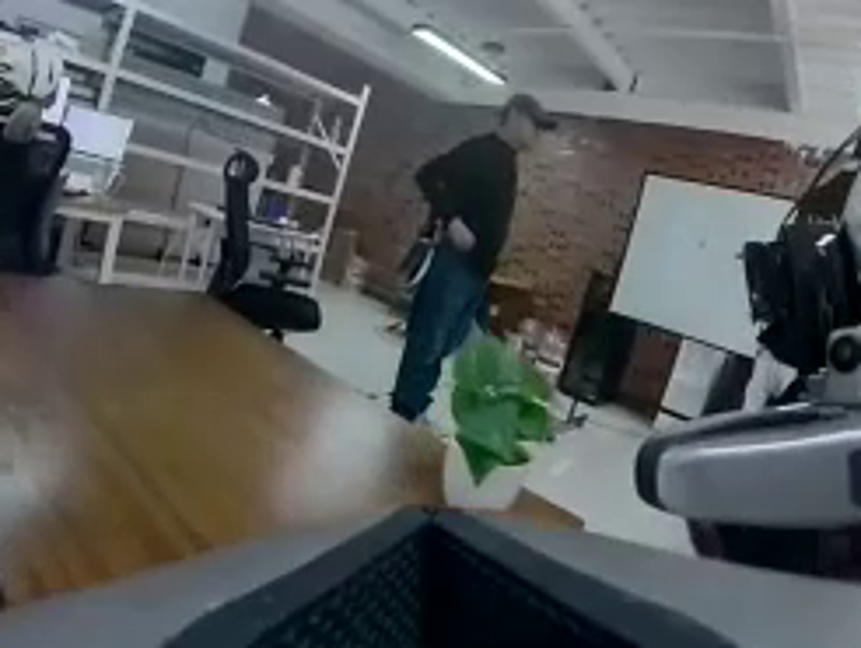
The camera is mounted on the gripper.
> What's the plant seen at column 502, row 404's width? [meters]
It measures about 0.098m.
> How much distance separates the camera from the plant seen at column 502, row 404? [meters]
Close to 0.521m.
